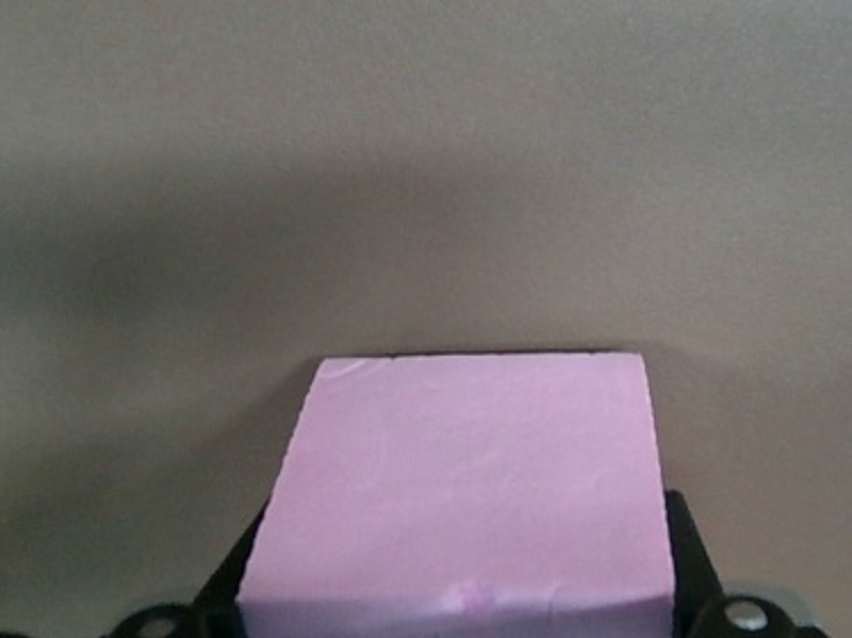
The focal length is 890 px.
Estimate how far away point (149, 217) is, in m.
0.171
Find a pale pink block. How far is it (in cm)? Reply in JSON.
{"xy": [456, 582], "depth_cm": 11.4}
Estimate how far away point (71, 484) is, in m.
0.185
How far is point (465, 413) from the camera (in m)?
0.149
